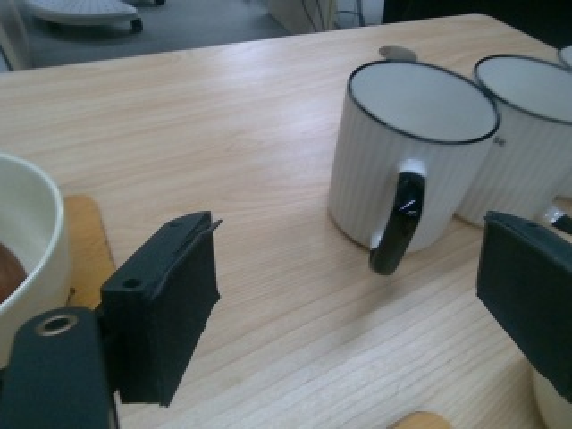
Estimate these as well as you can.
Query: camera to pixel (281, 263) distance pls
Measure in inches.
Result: 9.7 inches
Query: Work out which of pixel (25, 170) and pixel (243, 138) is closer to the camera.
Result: Pixel (25, 170)
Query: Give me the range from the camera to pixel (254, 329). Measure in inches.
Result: 8.4 inches
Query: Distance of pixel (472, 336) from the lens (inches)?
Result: 8.6 inches
